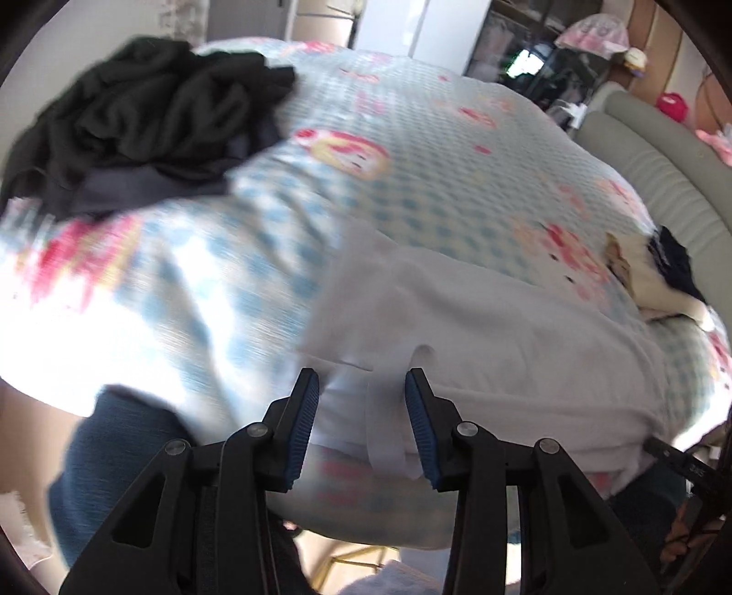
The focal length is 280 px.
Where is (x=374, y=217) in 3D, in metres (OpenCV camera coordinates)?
(0.013, -0.076, 0.241)

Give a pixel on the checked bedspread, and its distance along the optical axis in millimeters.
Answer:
(412, 160), 340 millimeters

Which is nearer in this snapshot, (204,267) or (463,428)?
(463,428)

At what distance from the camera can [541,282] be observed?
251 mm

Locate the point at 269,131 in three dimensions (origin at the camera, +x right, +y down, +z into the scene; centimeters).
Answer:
(-11.0, -21.1, 28.6)

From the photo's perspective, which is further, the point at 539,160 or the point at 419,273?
the point at 539,160

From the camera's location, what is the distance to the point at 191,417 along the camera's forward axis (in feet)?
0.41

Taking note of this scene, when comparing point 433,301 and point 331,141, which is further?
point 331,141

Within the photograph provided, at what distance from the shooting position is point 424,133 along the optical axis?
431mm

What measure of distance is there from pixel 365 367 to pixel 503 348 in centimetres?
10.0

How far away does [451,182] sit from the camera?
0.33m

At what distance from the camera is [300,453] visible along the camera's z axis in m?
0.08

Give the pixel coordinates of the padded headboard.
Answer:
[664,147]

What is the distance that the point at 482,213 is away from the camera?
292 mm

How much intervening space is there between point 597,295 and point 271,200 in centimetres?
39.0

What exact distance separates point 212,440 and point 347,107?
1.810ft

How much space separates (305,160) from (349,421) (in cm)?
27.1

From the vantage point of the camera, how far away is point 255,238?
179 millimetres

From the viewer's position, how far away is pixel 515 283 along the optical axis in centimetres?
21.6
